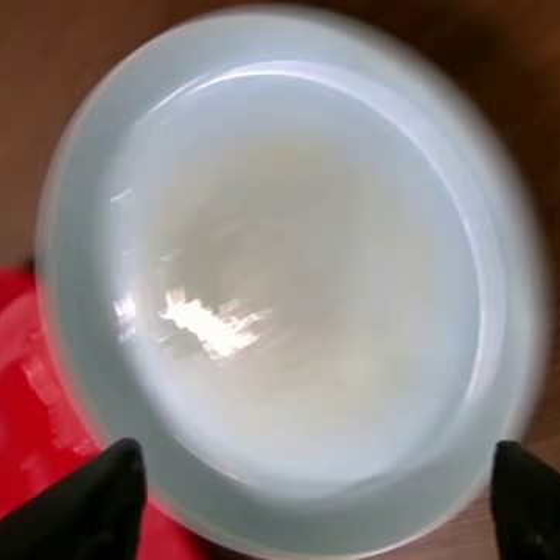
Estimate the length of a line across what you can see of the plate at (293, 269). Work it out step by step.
Real span ≈ 18.0 cm
Edge pixels: (118, 67), (475, 494)
Apparent span = sqrt((475 - 118)^2 + (494 - 67)^2) = 557 px
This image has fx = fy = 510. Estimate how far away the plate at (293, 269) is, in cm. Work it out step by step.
Distance from the camera = focal length * real span / apparent span = 510 * 18.0 / 557 = 16.5 cm
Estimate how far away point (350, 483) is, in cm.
18.8
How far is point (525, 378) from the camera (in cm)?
14.9
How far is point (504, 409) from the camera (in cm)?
15.4
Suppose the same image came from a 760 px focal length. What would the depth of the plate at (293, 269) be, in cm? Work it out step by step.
Distance from the camera = focal length * real span / apparent span = 760 * 18.0 / 557 = 24.6 cm
